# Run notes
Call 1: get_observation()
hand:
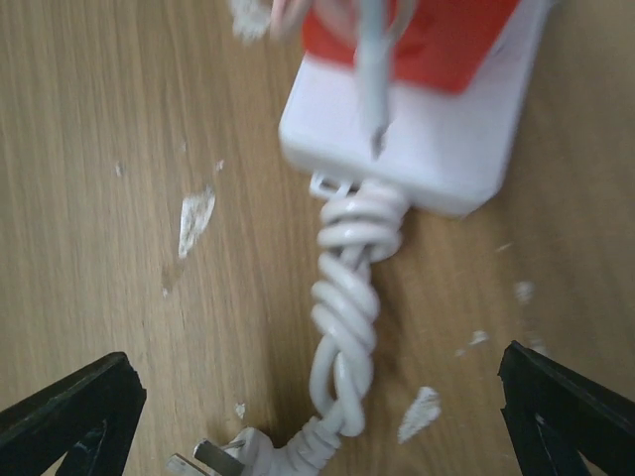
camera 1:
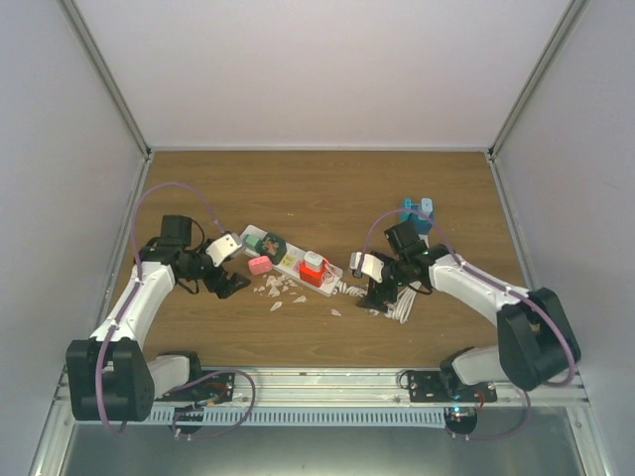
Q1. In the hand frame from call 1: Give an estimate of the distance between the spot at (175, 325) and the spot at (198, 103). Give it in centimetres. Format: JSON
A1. {"answer_cm": 9.5}

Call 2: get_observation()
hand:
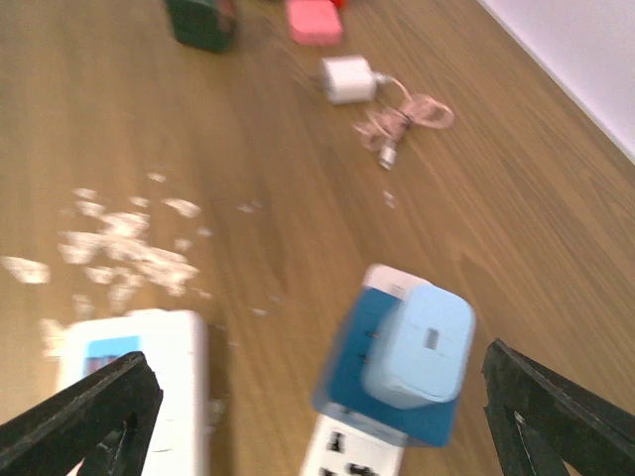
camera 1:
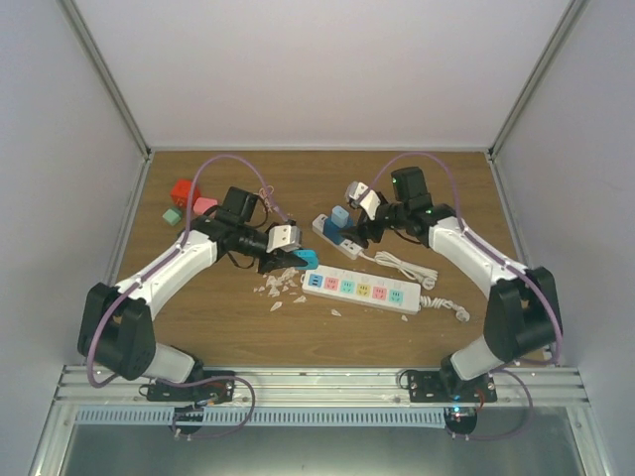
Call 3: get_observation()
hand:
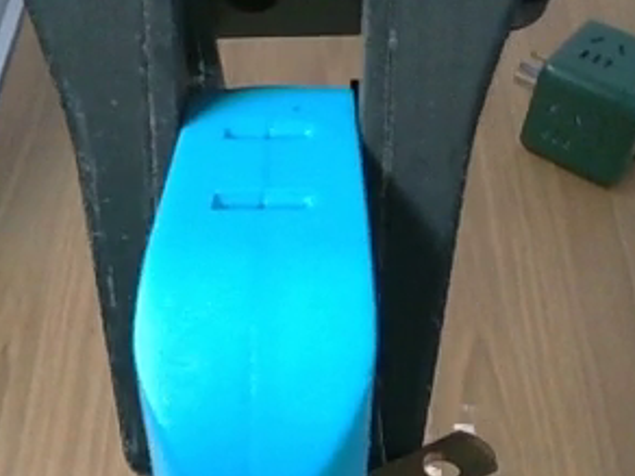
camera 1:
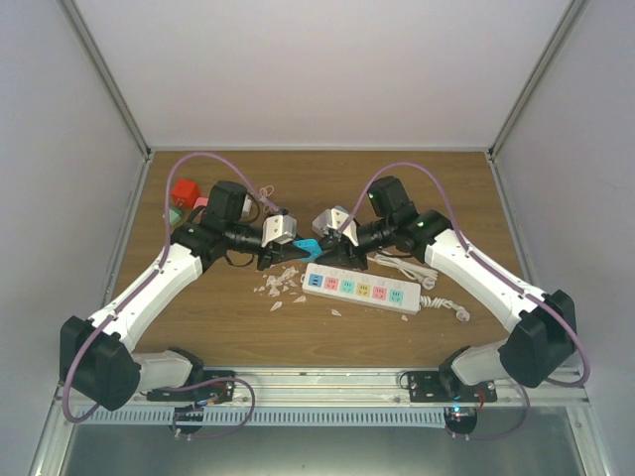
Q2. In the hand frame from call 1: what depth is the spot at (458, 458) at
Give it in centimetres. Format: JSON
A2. {"answer_cm": 14.5}

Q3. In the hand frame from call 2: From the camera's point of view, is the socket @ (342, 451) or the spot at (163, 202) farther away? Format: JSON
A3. {"answer": "spot at (163, 202)"}

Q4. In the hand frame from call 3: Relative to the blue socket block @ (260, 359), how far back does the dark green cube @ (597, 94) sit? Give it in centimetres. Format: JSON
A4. {"answer_cm": 38.8}

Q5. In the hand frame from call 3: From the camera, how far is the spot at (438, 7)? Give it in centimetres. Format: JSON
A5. {"answer_cm": 7.9}

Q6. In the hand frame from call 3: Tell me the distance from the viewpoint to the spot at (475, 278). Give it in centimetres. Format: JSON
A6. {"answer_cm": 43.2}

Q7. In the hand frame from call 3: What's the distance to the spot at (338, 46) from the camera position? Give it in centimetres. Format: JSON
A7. {"answer_cm": 55.3}

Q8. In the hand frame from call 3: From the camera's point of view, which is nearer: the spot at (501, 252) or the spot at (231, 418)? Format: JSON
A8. {"answer": "spot at (231, 418)"}

